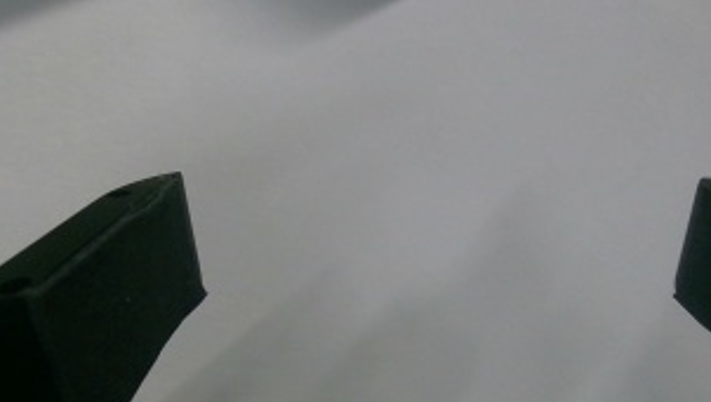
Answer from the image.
Relative to the camera, the surface at [76, 304] sits at a depth of 0.066 metres.
Measured from the camera, the surface at [307, 382] is 0.122 metres away.
Seen from the camera, the surface at [321, 15] lies further off than the surface at [434, 353] by about 0.068 metres.
The distance from the camera to the surface at [5, 365] comes out to 0.063 metres.
The camera sees the surface at [231, 52] at a depth of 0.181 metres.
From where the picture was taken, the surface at [356, 217] is about 0.147 metres away.
